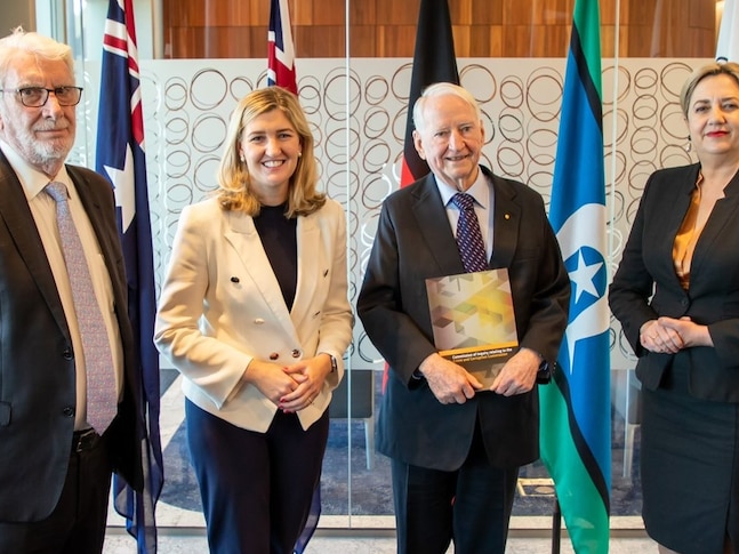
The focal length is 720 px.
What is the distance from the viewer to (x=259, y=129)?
6.31 feet

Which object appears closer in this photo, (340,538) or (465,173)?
(465,173)

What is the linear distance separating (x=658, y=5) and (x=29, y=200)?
268 centimetres

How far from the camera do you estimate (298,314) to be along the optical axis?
6.48 feet

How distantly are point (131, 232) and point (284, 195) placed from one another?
917 millimetres

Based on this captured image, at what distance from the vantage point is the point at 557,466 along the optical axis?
2.71 metres

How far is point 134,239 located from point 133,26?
2.61ft

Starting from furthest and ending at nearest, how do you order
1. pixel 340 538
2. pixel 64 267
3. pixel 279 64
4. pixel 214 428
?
pixel 340 538, pixel 279 64, pixel 214 428, pixel 64 267

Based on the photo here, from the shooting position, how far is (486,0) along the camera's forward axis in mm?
3194

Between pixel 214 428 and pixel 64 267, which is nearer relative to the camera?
pixel 64 267

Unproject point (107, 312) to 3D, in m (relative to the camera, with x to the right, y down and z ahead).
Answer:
(-0.64, 0.09, 1.77)

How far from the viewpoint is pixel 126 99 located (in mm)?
2660

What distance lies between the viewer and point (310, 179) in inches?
80.5

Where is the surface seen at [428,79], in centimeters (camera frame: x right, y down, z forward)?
(22, -73, 267)

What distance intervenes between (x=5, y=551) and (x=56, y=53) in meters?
1.12

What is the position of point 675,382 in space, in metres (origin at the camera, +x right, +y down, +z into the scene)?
(0.91, 0.31, 2.18)

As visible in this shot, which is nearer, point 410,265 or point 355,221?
point 410,265

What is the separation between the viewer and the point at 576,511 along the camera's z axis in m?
2.67

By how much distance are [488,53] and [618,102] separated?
60 cm

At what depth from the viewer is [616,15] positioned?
3.11 meters

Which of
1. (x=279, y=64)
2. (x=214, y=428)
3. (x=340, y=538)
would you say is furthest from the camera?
(x=340, y=538)

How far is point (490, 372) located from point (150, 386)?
140cm

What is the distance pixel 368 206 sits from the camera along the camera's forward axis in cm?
317
